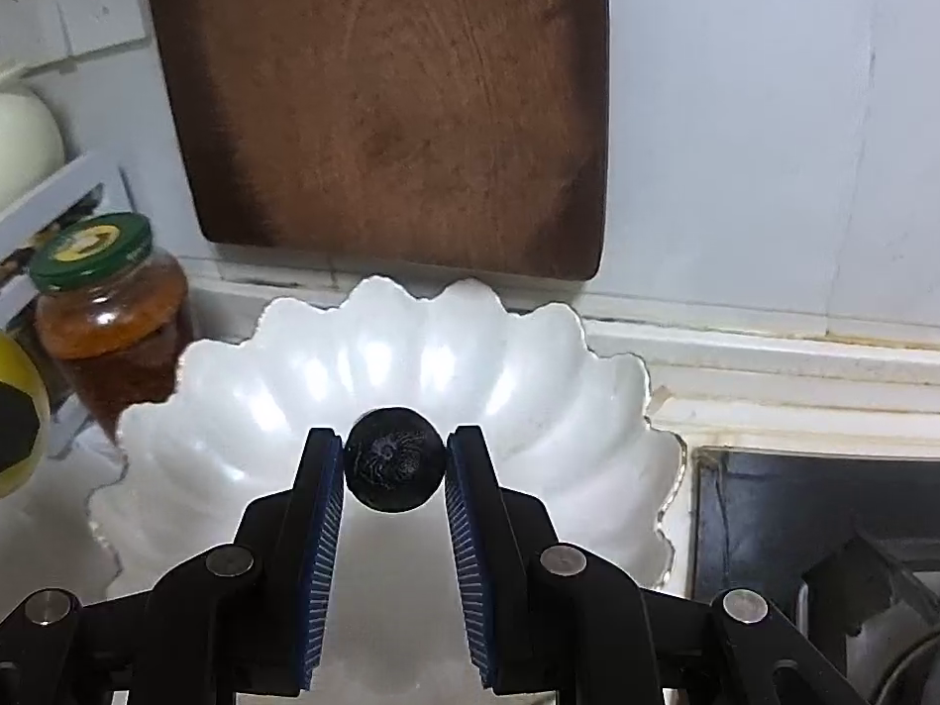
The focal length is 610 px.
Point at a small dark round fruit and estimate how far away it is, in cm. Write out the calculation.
Position in the image: (392, 450)
Edges: (395, 407), (395, 512)
Size in pixels = 512 - 407 = 105 px
Real size ≈ 2.2 cm
Distance from the camera = focal length · real size / size in pixels = 610 · 2.2 / 105 = 12.8 cm
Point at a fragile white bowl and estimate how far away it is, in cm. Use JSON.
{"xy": [558, 410], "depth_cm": 33.5}
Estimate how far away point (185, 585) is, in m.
0.07
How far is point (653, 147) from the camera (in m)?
0.30
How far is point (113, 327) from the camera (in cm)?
32.1
